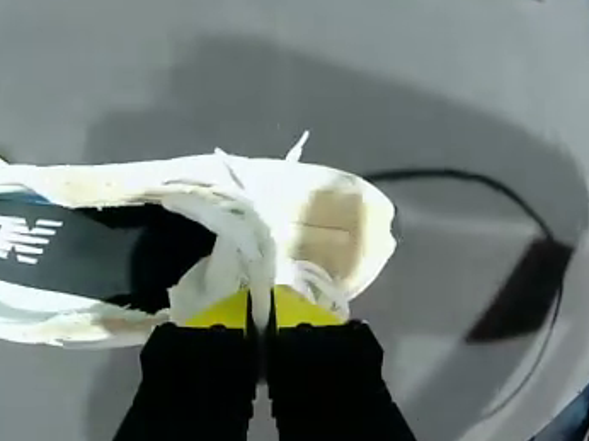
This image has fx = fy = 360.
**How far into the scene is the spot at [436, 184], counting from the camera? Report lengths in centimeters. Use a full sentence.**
Measured from the camera, the spot at [436, 184] is 28 centimeters away.

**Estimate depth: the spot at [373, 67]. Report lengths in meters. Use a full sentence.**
In this image, the depth of the spot at [373, 67] is roughly 0.27 meters.

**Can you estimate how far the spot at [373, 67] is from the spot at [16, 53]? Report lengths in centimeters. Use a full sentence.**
The distance from the spot at [16, 53] to the spot at [373, 67] is 28 centimeters.

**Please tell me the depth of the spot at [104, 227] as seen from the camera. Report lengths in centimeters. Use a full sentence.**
From where the picture was taken, the spot at [104, 227] is about 16 centimeters away.

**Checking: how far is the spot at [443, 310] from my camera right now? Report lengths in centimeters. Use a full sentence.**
From the lens, the spot at [443, 310] is about 29 centimeters away.

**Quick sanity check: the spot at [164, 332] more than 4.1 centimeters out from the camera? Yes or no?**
Yes.

